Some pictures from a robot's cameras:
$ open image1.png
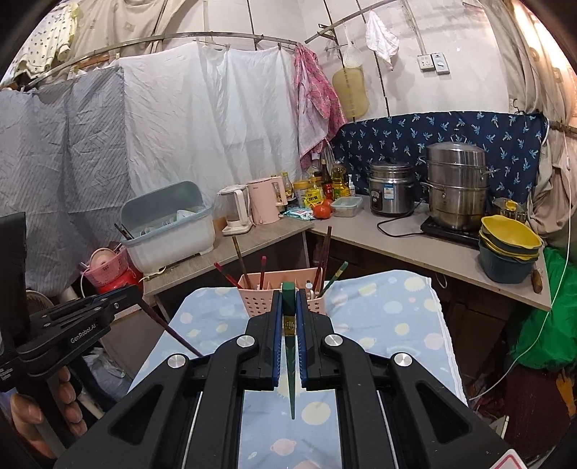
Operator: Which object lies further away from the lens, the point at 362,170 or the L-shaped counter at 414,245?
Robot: the point at 362,170
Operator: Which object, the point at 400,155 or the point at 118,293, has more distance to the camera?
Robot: the point at 400,155
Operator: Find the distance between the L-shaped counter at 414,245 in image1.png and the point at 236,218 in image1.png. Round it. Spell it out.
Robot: eighty-four centimetres
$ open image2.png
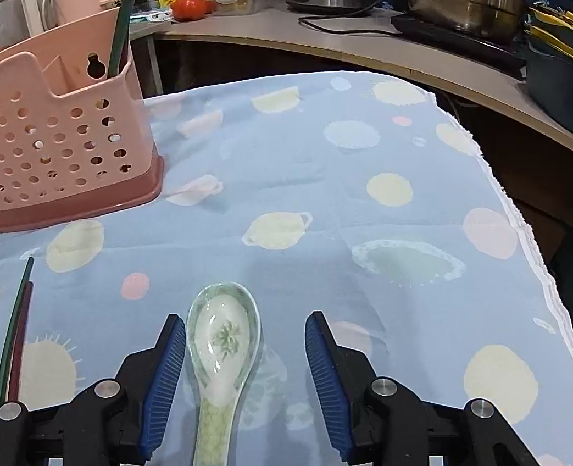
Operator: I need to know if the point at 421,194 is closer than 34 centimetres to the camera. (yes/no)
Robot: yes
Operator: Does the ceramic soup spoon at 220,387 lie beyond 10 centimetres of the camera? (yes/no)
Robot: yes
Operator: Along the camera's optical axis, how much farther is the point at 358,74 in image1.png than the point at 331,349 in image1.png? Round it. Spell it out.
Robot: one hundred nine centimetres
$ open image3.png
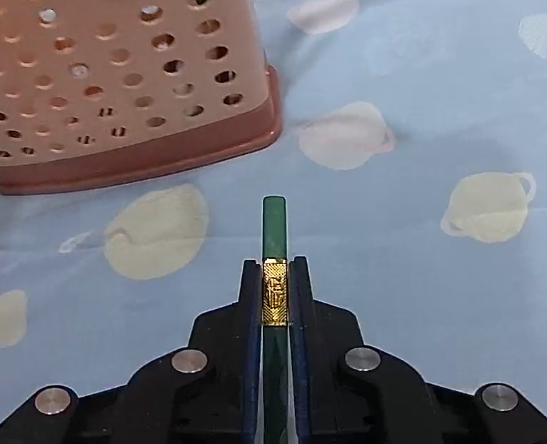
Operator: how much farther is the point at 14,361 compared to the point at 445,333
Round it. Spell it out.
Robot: three centimetres
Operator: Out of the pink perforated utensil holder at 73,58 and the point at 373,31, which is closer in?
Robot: the pink perforated utensil holder at 73,58
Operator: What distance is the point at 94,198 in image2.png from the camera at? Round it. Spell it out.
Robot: twenty-four centimetres
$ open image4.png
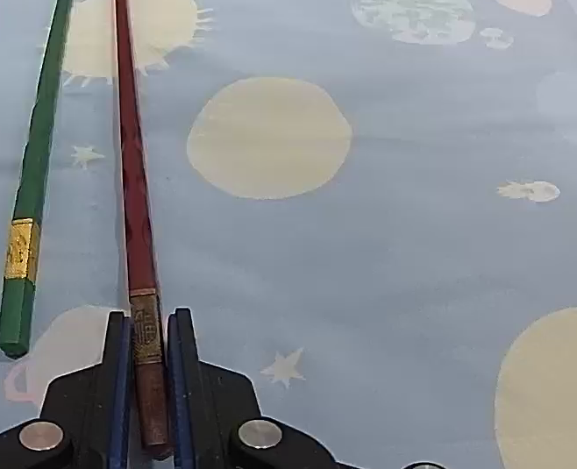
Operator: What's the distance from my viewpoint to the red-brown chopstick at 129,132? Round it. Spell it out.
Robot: sixteen centimetres
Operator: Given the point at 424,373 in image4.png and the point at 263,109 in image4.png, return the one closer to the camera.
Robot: the point at 424,373 in image4.png
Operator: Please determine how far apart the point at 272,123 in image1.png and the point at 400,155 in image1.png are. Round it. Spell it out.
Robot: eighty centimetres
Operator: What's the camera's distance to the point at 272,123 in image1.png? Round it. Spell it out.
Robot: one hundred twenty-five centimetres
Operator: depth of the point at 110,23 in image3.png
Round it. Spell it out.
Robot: fifteen centimetres
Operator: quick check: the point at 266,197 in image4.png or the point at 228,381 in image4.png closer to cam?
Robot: the point at 228,381 in image4.png
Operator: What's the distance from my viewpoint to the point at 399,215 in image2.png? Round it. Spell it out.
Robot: twenty-three centimetres
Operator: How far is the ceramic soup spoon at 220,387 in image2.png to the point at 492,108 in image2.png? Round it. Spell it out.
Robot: forty-eight centimetres
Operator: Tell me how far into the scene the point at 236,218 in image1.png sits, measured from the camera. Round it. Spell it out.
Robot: one hundred twelve centimetres
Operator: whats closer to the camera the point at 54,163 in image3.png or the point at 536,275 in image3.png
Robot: the point at 536,275 in image3.png
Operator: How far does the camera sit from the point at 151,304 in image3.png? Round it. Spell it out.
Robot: eighteen centimetres
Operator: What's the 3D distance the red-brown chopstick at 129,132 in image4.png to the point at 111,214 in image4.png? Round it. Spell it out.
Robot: three centimetres
